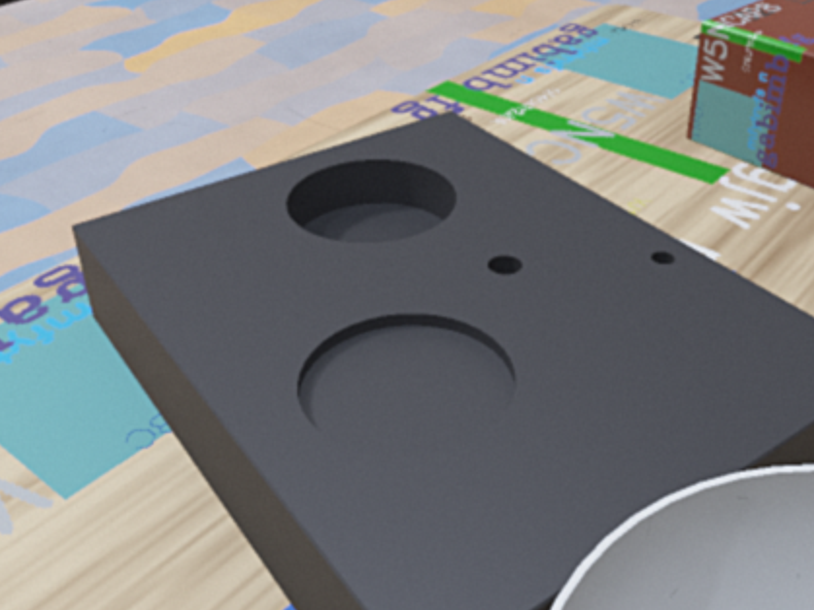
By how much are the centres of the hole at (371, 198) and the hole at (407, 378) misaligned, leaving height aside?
About 83 millimetres
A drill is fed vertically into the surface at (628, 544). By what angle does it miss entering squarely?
About 83 degrees
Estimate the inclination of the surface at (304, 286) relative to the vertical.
About 90 degrees
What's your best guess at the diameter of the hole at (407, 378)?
About 49 millimetres
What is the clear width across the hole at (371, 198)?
About 50 millimetres
